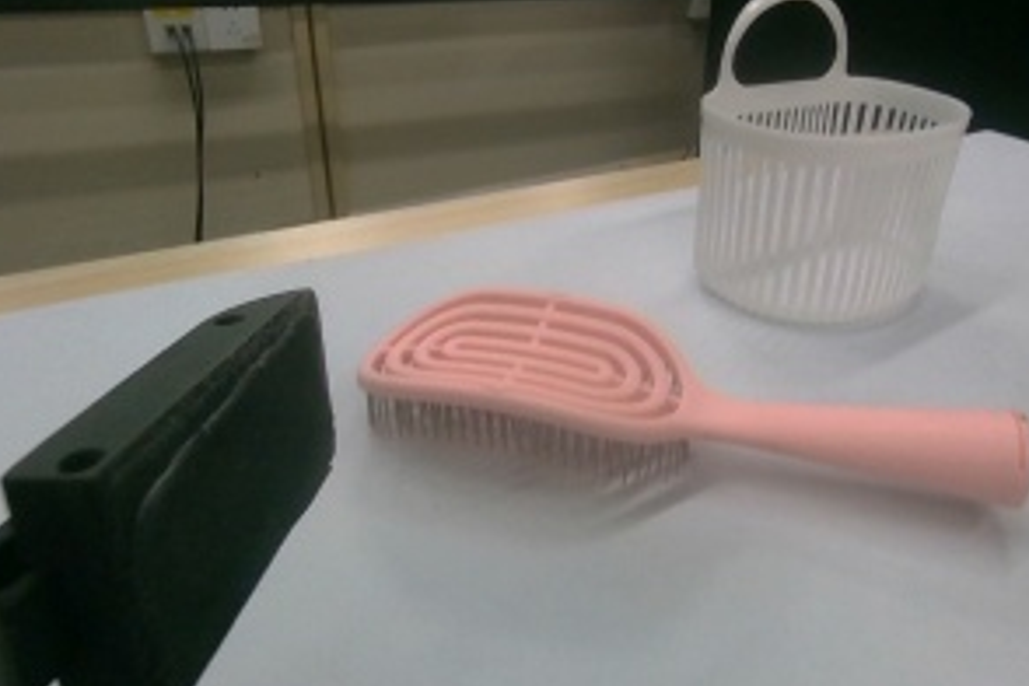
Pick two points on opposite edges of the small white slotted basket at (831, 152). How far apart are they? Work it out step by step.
Physical span ~ 11.6 cm
Edges: (700, 128), (943, 197)
Apparent span = sqrt((943 - 700)**2 + (197 - 128)**2) = 253 px
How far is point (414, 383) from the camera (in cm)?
24.2
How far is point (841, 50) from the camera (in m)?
0.40
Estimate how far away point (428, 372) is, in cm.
25.0
